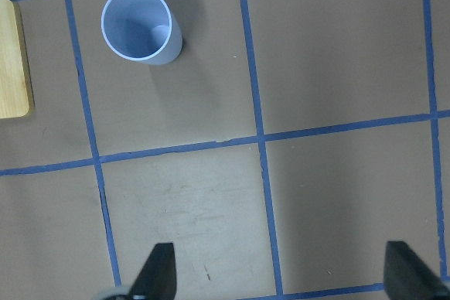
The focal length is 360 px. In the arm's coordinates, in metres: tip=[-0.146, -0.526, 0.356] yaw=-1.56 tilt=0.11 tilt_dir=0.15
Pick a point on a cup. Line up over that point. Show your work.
Cup: pixel (140, 27)
Where the gripper would land: (271, 165)
Error right in the image ≈ -0.169 m
Error up in the image ≈ 0.186 m
Image right, in the arm's axes = (cos(yaw), sin(yaw)) = (cos(-1.56), sin(-1.56)) = (0.011, -1.000)
Image up, in the arm's axes = (-sin(yaw), cos(yaw)) = (1.000, 0.011)
Move = error right · image right + error up · image up = -0.169 · (0.011, -1.000) + 0.186 · (1.000, 0.011) = (0.184, 0.171) m
New position = tip + move = (-0.146, -0.526) + (0.184, 0.171) = (0.038, -0.355) m
Length of the move = √(0.184² + 0.171²) = 0.251 m
Lined up already (within 0.02 m)? 0.251 ≥ 0.02, so no
